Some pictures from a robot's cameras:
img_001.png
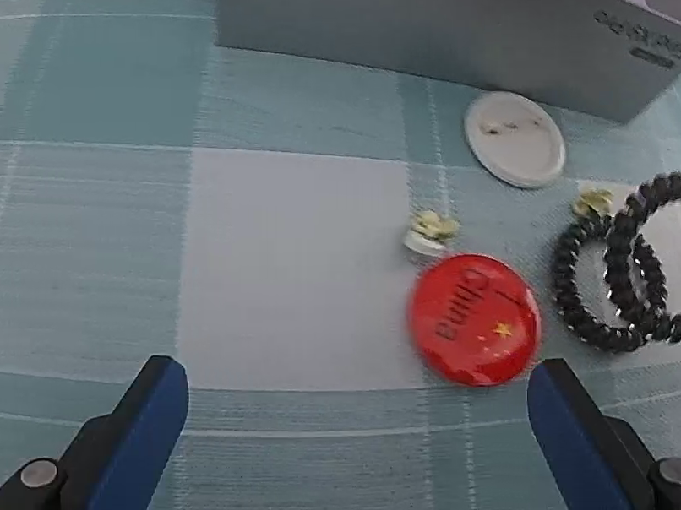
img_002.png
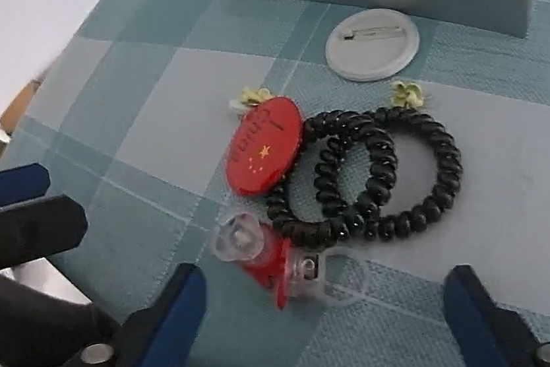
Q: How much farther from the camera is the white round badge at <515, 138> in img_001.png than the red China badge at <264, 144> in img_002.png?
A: 3.3 centimeters
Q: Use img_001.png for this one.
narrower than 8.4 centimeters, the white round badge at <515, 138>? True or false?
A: true
